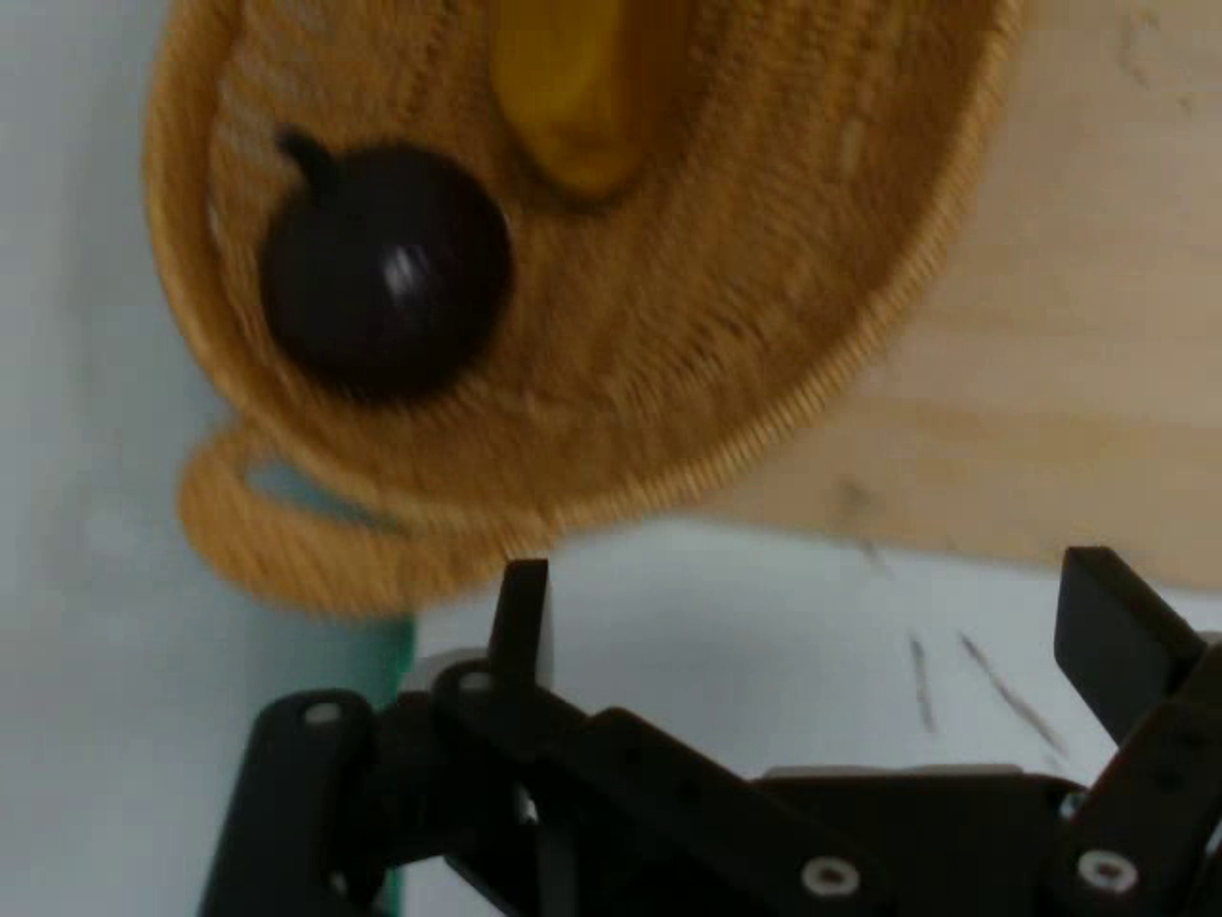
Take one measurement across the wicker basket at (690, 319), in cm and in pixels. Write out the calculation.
Actual size ≈ 22.5 cm
Opposite edges: (174, 308), (904, 308)
Size in the image = 904 - 174 = 730 px
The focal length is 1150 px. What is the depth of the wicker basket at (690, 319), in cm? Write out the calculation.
Distance = focal length · actual size / size in the image = 1150 · 22.5 / 730 = 35.4 cm
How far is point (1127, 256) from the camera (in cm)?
34.2
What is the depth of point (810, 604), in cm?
35.4
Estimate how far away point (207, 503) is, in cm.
36.3
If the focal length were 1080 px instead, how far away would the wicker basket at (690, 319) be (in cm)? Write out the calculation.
Distance = focal length · actual size / size in the image = 1080 · 22.5 / 730 = 33.3 cm
